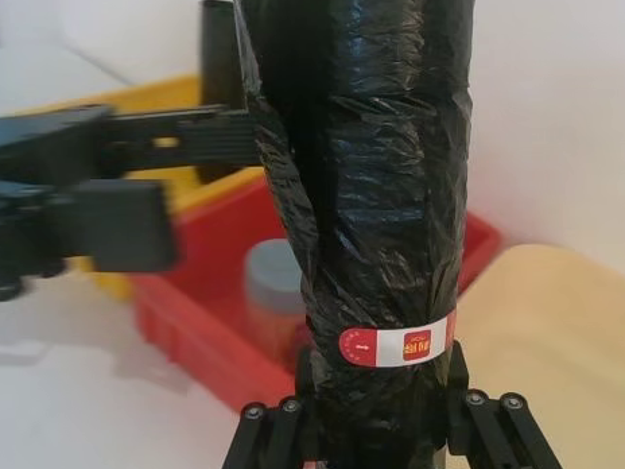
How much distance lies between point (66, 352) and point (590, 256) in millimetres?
378

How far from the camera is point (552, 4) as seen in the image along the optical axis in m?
0.34

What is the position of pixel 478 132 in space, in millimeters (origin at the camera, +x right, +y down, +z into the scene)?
(132, -81, 412)

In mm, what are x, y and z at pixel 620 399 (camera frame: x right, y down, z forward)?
(230, 124, 371)

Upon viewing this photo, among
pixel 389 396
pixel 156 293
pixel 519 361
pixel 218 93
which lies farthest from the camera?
pixel 218 93

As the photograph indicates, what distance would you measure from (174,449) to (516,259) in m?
0.27

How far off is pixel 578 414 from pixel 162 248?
364 millimetres

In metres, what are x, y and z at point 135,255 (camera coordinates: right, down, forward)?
(-0.031, 0.004, 0.096)

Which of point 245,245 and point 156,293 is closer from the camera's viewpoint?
point 156,293

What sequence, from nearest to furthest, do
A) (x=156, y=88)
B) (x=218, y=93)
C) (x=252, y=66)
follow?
1. (x=252, y=66)
2. (x=218, y=93)
3. (x=156, y=88)

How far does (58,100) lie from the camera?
60.1 cm

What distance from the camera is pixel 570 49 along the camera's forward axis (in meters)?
0.34

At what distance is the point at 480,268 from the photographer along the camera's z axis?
1.218ft

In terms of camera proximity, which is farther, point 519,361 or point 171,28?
point 171,28

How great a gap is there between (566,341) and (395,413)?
0.32m

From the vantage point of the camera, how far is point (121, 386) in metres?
0.34

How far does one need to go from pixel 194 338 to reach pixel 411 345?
184 mm

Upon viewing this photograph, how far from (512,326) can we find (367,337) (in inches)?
12.76

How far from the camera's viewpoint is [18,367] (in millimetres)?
339

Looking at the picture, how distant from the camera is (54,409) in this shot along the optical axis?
12.63 inches

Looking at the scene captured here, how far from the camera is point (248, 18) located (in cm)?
10.8

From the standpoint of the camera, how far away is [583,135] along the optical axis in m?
0.36

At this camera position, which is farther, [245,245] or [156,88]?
[156,88]
